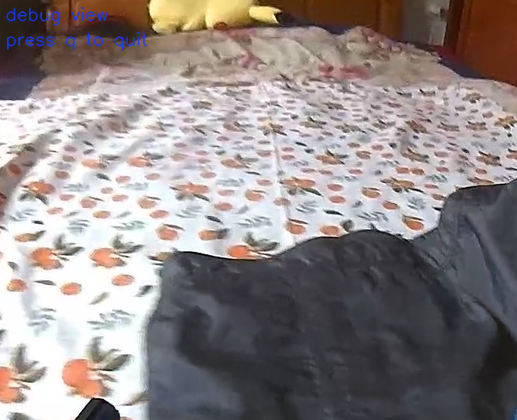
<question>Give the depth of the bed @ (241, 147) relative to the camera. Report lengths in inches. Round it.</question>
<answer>29 inches</answer>
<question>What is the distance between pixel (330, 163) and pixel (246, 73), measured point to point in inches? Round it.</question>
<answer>27 inches</answer>
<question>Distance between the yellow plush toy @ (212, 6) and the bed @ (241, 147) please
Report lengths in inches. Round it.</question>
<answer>44 inches</answer>
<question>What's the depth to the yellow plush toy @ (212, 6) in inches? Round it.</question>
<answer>65 inches</answer>
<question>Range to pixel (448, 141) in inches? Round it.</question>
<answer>32 inches</answer>
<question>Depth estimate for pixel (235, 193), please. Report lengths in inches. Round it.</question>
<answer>23 inches</answer>
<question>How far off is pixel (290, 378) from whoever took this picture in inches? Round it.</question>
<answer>10 inches</answer>
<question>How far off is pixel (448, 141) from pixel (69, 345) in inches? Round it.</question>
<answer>28 inches</answer>
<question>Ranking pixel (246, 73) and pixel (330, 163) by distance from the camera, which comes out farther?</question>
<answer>pixel (246, 73)</answer>
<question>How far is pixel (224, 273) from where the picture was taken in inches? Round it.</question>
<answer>15 inches</answer>
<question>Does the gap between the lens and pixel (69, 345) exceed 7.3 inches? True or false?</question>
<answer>true</answer>
